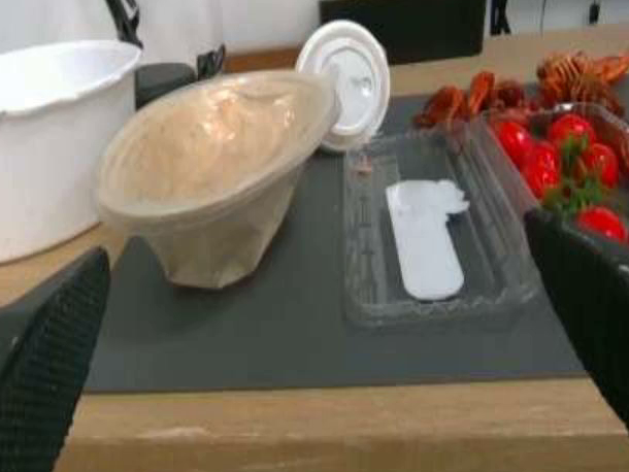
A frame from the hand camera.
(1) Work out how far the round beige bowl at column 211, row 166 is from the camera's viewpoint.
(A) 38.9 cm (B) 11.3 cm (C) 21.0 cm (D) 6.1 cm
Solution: A
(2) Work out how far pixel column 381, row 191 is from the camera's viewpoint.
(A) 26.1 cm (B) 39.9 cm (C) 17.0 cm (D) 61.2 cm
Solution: B
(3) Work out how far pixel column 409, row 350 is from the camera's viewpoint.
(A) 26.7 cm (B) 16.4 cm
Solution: A
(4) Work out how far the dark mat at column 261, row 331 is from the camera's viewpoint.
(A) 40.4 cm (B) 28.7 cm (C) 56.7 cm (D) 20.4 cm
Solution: B
